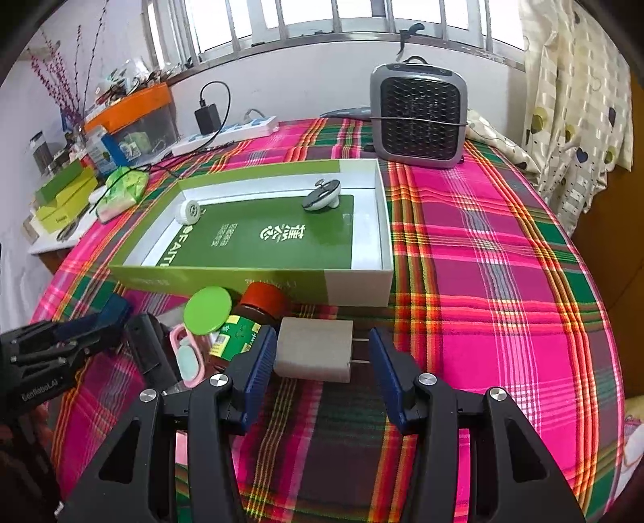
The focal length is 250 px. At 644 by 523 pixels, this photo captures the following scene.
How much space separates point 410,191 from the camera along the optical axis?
23.6 centimetres

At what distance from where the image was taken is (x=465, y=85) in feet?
0.604

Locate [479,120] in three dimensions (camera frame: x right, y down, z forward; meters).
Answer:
(0.298, -0.281, 0.331)

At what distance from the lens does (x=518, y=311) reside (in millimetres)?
132

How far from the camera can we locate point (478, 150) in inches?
12.68

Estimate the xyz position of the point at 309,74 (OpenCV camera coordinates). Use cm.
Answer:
(-2.9, -50.6, 49.2)

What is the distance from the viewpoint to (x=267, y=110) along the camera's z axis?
22.64 inches

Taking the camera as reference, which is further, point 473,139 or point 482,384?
point 473,139

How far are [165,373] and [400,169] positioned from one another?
298mm

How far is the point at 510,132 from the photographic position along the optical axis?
481 mm

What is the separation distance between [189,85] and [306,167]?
0.648m

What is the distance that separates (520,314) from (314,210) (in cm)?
19.0

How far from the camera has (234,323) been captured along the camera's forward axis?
123mm

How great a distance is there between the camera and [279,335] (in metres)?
0.125

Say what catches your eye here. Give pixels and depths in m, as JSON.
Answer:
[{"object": "green-lidded jar", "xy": [208, 311], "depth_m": 0.131}, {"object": "grey plug adapter", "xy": [314, 349], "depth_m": 0.119}, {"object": "grey fan heater", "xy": [419, 116], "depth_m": 0.223}, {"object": "green open box", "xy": [226, 277], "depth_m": 0.147}, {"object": "black round gadget", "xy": [322, 195], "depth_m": 0.208}, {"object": "white cap", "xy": [188, 211], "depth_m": 0.228}]

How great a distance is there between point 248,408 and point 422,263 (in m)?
0.151

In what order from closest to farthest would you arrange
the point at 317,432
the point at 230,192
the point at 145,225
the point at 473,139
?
the point at 317,432
the point at 145,225
the point at 230,192
the point at 473,139

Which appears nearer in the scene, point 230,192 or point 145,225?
point 145,225
